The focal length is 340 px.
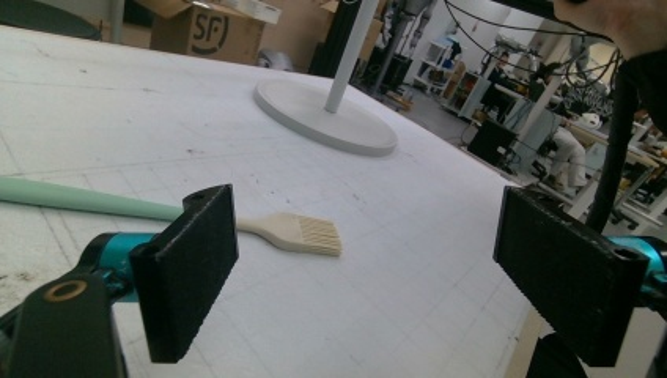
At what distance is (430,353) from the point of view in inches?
7.50

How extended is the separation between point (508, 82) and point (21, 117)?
455.1cm

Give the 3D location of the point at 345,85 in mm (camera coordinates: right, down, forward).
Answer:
(15, -138, 459)

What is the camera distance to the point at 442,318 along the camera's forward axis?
0.22 metres

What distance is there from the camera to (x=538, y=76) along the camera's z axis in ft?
10.86

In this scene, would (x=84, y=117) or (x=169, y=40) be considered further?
(x=169, y=40)

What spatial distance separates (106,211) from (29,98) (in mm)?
143

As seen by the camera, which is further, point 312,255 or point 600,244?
point 312,255

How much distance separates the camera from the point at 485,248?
32.9 cm

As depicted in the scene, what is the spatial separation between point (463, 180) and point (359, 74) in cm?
326.2

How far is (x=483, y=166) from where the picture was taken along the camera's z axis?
0.60m

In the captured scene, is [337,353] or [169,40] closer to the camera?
[337,353]

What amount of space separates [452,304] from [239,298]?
146 millimetres

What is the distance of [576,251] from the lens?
0.239 feet

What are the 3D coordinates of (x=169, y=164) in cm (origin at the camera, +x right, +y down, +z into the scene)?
(-11.9, -1.7, 24.6)

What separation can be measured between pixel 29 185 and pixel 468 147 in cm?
323.4

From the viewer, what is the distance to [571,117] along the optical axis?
302.7 centimetres

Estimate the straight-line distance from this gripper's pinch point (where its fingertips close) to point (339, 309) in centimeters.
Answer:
10.0

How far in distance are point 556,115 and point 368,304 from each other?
3.62 meters

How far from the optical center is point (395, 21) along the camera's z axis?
331.4cm

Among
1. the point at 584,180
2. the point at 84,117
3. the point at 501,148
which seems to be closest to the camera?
the point at 84,117

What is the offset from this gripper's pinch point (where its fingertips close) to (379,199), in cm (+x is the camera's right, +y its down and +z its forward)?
(3.5, 0.3, 21.6)

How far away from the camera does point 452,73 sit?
175.60 inches

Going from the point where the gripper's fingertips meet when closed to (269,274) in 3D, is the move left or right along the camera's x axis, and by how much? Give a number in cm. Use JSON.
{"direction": "left", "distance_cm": 4.6}

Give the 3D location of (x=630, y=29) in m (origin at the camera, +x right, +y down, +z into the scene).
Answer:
(0.271, -0.146, 0.311)

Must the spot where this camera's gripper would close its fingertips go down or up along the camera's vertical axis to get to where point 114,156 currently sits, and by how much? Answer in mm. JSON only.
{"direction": "up", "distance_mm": 29}

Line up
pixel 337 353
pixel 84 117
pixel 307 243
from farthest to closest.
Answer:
pixel 84 117 → pixel 307 243 → pixel 337 353
